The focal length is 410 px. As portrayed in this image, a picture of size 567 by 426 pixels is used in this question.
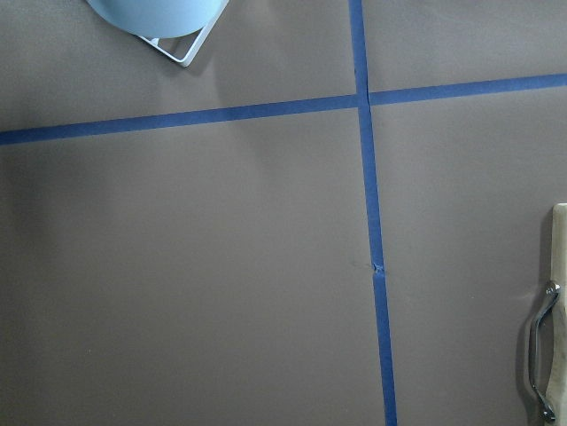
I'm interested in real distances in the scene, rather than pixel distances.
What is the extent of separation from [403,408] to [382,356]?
0.049 metres

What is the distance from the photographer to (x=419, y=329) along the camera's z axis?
0.335 metres

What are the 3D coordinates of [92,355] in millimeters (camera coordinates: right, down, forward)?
(-153, 112, 328)

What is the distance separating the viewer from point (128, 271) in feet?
1.060

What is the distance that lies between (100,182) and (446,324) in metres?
0.297

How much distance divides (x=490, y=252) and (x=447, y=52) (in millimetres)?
160

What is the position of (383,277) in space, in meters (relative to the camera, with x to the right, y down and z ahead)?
(0.079, 0.049, 0.330)

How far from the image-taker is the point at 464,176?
32.4cm

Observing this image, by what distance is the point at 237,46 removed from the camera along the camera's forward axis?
31.0 cm

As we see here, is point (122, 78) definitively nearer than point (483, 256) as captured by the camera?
Yes

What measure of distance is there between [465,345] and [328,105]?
0.734ft

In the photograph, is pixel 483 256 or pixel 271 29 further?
pixel 483 256

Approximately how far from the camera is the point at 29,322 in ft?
1.064

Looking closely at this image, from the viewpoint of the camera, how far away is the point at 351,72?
31.4 cm

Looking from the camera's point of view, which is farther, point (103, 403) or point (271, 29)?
point (103, 403)

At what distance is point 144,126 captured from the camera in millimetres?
313

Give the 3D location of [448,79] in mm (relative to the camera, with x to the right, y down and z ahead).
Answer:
(127, -105, 317)

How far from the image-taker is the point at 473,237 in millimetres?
329

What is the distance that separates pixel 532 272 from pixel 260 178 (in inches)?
9.17

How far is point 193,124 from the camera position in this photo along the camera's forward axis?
1.031 feet

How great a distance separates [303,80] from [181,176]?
119 mm
